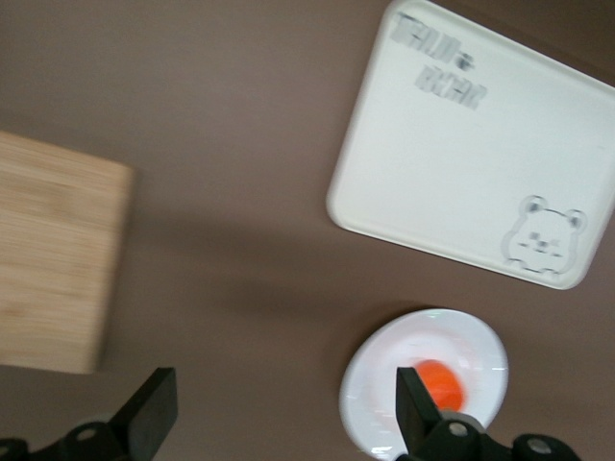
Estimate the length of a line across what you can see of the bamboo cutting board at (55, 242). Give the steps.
Actual span ≈ 23.7 cm
Edge pixels: (40, 368), (66, 150)
Span in the image = √((66 − 40)² + (368 − 150)²) = 220 px
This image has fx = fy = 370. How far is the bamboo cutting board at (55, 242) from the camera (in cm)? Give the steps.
Distance = focal length × actual span / span in the image = 370 × 23.7 / 220 = 39.9 cm
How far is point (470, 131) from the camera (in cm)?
45.2
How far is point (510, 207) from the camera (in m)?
0.48
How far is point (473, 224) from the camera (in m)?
0.48
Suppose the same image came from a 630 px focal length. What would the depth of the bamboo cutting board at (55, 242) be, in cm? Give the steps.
Distance = focal length × actual span / span in the image = 630 × 23.7 / 220 = 67.9 cm
